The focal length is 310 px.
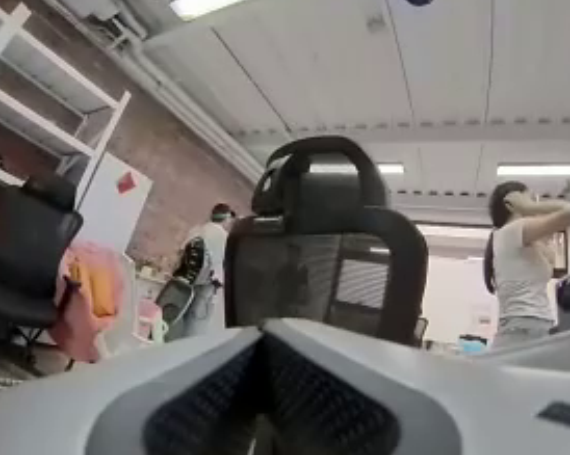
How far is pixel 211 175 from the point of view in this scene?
134.50 inches

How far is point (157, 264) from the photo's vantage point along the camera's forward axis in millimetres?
2881

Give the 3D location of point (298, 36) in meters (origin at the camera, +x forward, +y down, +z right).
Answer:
(2.083, -1.422, 0.132)

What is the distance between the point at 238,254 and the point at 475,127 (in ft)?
9.26

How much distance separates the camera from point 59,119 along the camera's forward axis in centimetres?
189.0

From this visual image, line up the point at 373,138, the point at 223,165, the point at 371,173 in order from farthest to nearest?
1. the point at 223,165
2. the point at 373,138
3. the point at 371,173

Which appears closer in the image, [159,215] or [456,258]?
[159,215]

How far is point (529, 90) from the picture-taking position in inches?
80.01

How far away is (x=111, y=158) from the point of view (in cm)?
187.4

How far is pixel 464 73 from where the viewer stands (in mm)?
2077

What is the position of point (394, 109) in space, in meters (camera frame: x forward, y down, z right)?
(2.676, -1.048, 1.013)

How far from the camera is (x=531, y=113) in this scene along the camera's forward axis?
226.0 cm

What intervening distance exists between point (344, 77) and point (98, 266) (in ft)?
7.67

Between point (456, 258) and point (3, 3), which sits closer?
point (3, 3)

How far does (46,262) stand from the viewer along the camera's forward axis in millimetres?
1367

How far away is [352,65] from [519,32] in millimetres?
1231

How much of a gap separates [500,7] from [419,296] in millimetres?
2124

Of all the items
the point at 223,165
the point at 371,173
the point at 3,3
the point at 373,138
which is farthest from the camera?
the point at 223,165

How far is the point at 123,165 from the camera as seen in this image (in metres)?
1.96

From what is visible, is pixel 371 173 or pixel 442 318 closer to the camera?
pixel 371 173

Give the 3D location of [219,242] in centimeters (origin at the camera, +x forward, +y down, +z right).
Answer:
(245.4, 12.2, -51.3)

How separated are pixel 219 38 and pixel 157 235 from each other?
6.210 ft

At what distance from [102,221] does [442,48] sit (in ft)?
8.69
